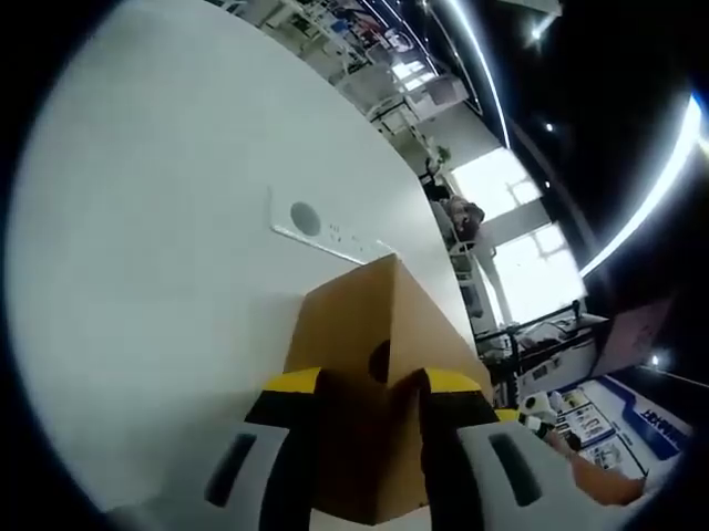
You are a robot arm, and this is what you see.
### Which is at less depth: the spot at pixel (443,279) or the brown shoe box located at (371,365)?
The brown shoe box located at (371,365).

### Tell me by how much the spot at pixel (438,187) is farther from the camera than the spot at pixel (533,373). No need to be exact.
About 3.1 meters.

### Which sits closer to the camera, the spot at pixel (281,266) or the spot at pixel (483,193), in this frame?
The spot at pixel (281,266).

### Identify whichever of the spot at pixel (542,180) and the spot at pixel (435,123) lies farther from the camera.
The spot at pixel (435,123).

### How far are the spot at pixel (533,373) and the brown shoe box located at (371,365) from each other? No need to be exact.
About 0.9 meters.

